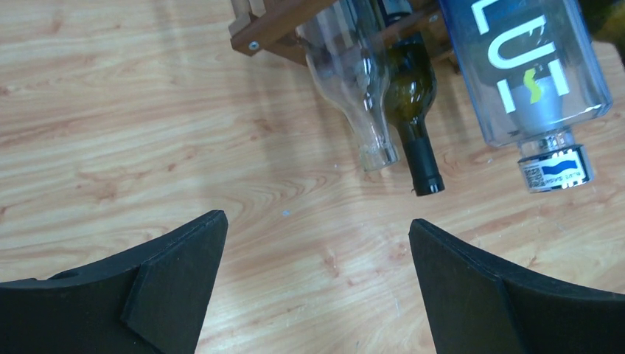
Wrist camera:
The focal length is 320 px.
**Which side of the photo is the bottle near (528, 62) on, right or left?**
right

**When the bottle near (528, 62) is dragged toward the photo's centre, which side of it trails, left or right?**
right

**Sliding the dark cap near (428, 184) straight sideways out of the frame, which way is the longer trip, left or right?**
left

